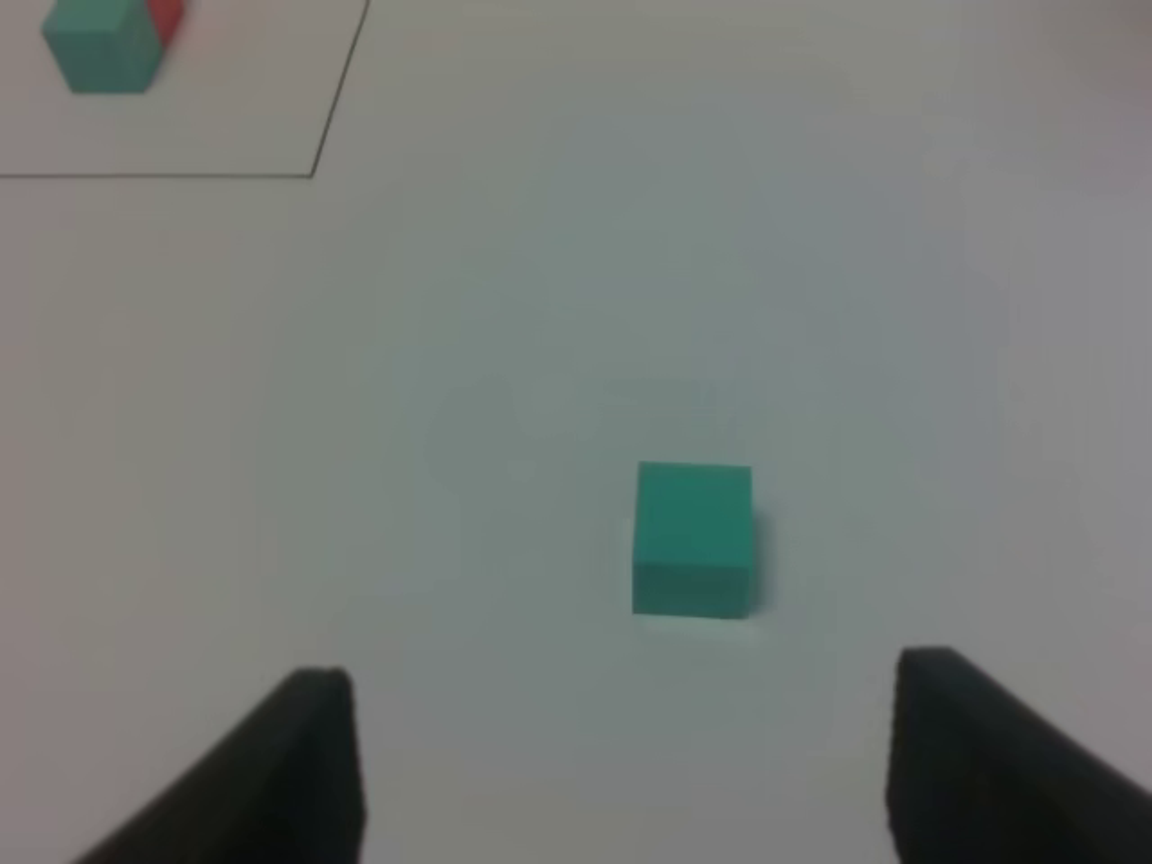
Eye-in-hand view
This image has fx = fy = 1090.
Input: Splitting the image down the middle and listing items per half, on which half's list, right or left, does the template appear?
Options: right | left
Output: left
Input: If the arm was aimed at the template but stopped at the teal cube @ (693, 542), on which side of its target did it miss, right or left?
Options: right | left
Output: right
